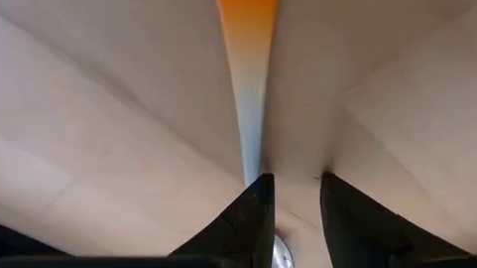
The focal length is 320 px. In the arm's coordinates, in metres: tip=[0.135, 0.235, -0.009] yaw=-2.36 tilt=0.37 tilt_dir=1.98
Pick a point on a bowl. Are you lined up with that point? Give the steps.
Bowl: pixel (279, 267)
Where the gripper would land: (304, 188)
Offset right in the image ≈ -0.006 m
Offset up in the image ≈ -0.029 m
Image right, in the arm's axes = (cos(yaw), sin(yaw)) = (cos(-2.36), sin(-2.36)) = (-0.710, -0.704)
Image up, in the arm's axes = (-sin(yaw), cos(yaw)) = (0.704, -0.710)
Move = offset right × image right + offset up × image up = -0.006 × (-0.710, -0.704) + (-0.029) × (0.704, -0.710) = (-0.016, 0.025) m
Target = tip + move = (0.135, 0.235) + (-0.016, 0.025) = (0.119, 0.260) m
Distance to move = √((-0.016)² + 0.025²) = 0.030 m
Lined up (within 0.02 m)? 0.030 ≥ 0.02, so no
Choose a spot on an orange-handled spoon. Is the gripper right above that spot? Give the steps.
Orange-handled spoon: pixel (247, 69)
Where the gripper would land: (304, 188)
Offset right in the image ≈ -0.014 m
Offset up in the image ≈ 0.050 m
Image right, in the arm's axes = (cos(yaw), sin(yaw)) = (cos(-2.36), sin(-2.36)) = (-0.710, -0.704)
Image up, in the arm's axes = (-sin(yaw), cos(yaw)) = (0.704, -0.710)
Move = offset right × image right + offset up × image up = -0.014 × (-0.710, -0.704) + 0.050 × (0.704, -0.710) = (0.045, -0.026) m
Target = tip + move = (0.135, 0.235) + (0.045, -0.026) = (0.180, 0.209) m
Distance to move = √(0.045² + (-0.026)²) = 0.052 m
Lined up (within 0.02 m)? 0.052 ≥ 0.02, so no
